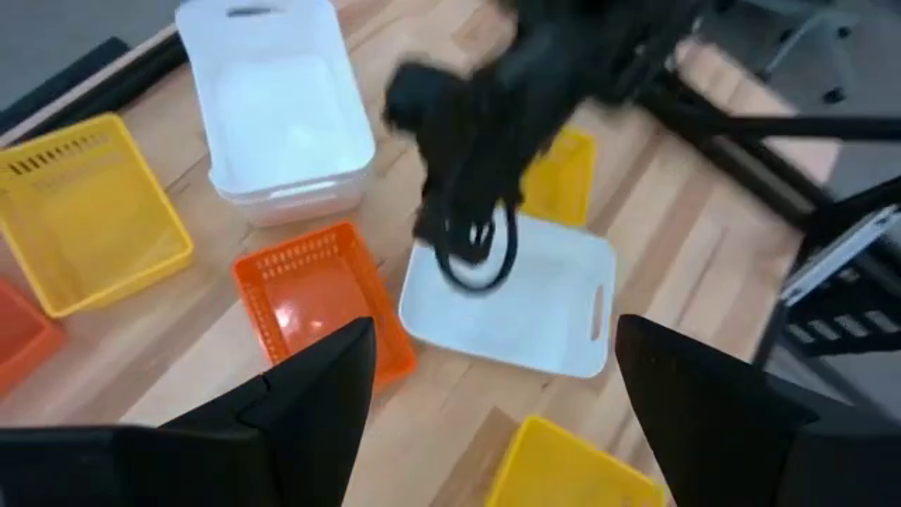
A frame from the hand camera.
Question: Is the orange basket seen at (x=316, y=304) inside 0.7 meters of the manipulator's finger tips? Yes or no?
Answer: Yes.

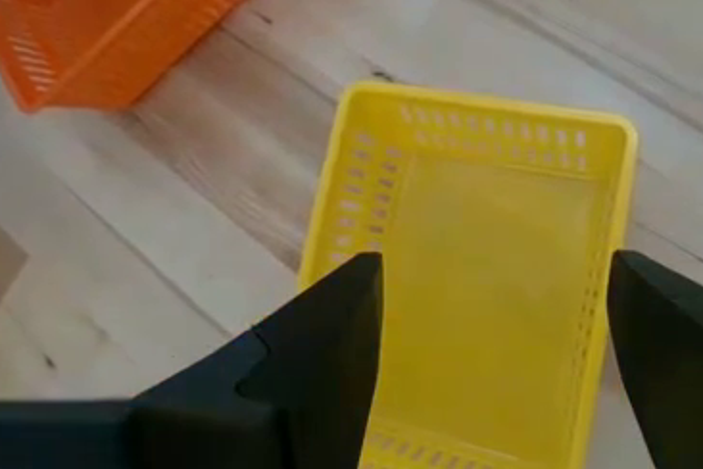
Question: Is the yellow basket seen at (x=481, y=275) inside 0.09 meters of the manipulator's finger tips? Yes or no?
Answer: No.

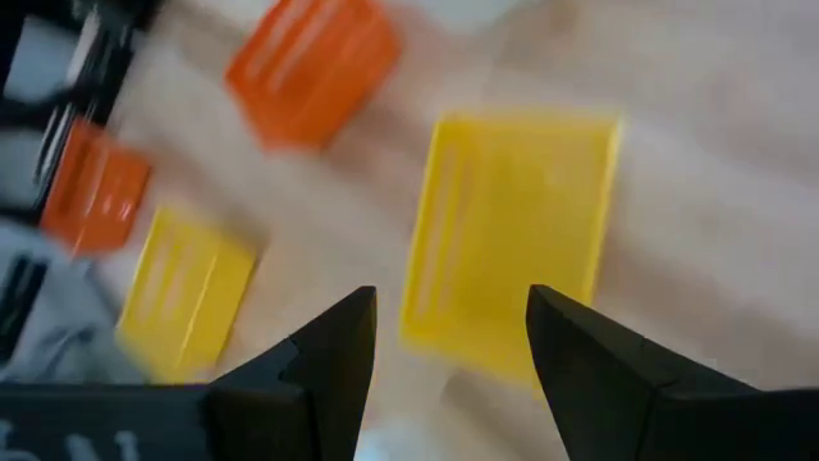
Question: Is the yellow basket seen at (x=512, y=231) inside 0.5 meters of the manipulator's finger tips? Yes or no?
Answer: Yes.

